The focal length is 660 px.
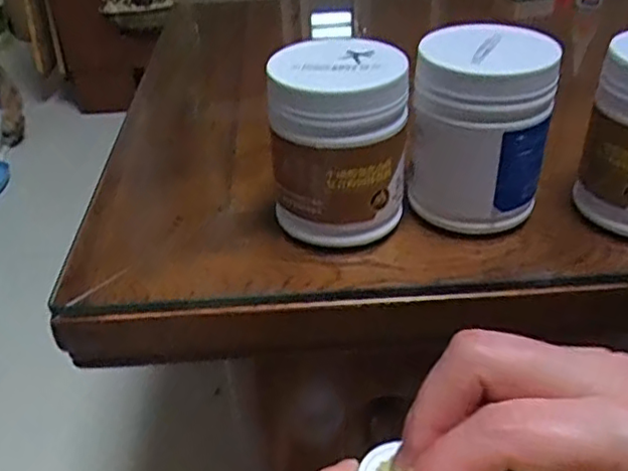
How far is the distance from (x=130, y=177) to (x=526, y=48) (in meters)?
0.309

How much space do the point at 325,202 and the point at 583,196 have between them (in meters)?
0.174

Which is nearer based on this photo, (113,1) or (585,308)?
(585,308)

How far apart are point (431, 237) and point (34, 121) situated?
1472 mm

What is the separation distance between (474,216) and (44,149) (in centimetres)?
144.6

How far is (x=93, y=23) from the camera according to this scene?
5.063 ft

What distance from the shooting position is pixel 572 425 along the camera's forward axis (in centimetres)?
19.0

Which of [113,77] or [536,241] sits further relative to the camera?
[113,77]

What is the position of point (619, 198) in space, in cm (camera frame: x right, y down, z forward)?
(19.6, -2.4, 42.1)

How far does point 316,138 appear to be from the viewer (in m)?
0.388

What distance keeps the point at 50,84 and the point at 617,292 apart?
1.727 meters

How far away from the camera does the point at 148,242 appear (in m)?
0.459

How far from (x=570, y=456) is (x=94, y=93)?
1.710 m

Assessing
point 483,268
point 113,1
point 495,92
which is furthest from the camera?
point 113,1

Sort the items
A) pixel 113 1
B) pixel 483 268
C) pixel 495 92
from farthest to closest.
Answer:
pixel 113 1
pixel 483 268
pixel 495 92

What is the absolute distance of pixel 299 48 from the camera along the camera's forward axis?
41.4 centimetres

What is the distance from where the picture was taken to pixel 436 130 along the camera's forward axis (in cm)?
40.8

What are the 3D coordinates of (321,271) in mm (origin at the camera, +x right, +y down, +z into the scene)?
(5, 23, 424)

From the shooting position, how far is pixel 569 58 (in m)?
0.568

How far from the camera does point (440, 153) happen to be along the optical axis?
1.368ft

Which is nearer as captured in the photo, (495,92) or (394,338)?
(495,92)

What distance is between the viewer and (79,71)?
66.56 inches

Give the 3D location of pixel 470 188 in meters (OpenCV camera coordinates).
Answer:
(0.101, -0.030, 0.424)
